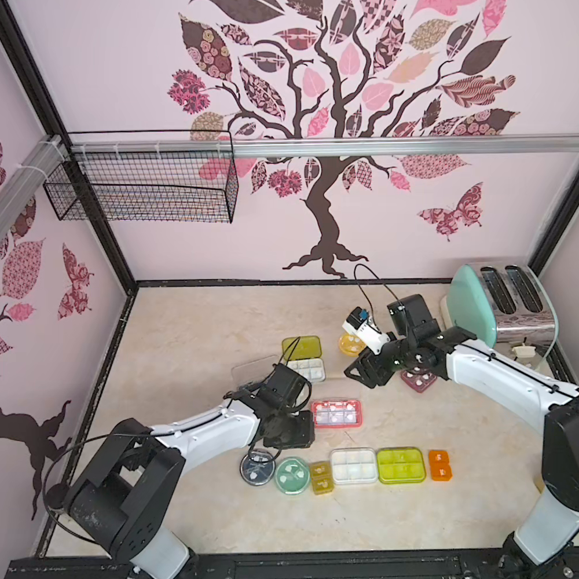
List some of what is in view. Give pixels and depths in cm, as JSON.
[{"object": "green round pillbox", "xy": [292, 474], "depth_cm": 86.4}, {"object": "white square pillbox", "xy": [352, 465], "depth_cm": 87.9}, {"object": "yellow small pillbox", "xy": [323, 481], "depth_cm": 84.5}, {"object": "lime green square pillbox", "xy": [395, 465], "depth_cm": 88.1}, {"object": "orange two-cell pillbox", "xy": [441, 469], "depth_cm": 86.4}, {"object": "black wire basket", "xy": [176, 186], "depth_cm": 81.2}]
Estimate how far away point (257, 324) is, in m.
1.143
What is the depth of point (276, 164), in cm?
100.3
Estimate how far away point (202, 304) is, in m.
1.196
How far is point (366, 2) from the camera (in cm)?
75.9
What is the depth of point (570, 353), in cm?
110.9
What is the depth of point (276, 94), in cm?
87.7
